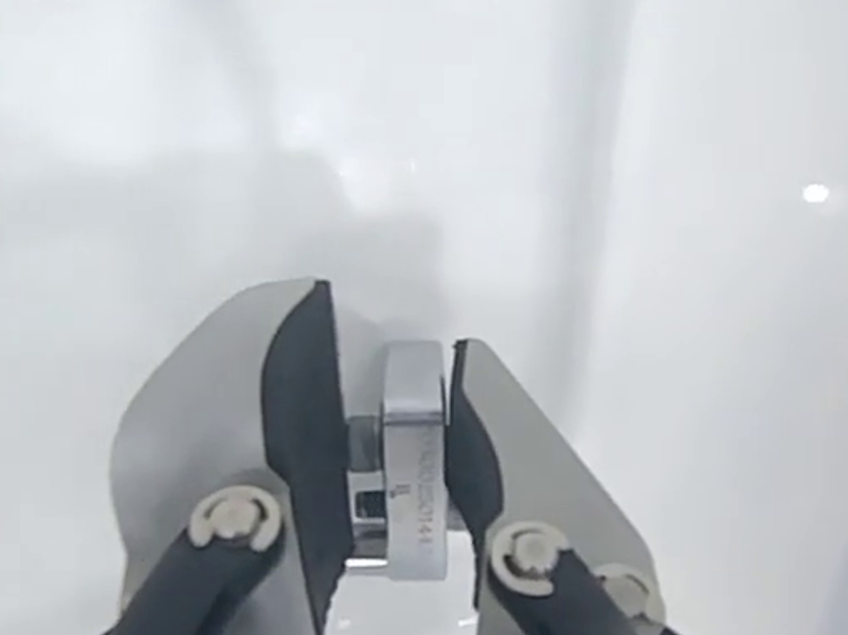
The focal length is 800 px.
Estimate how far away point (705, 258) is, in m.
0.152
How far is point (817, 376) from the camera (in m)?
0.173
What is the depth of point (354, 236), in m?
0.133
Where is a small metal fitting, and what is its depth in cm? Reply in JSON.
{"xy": [416, 492], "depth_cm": 12.5}
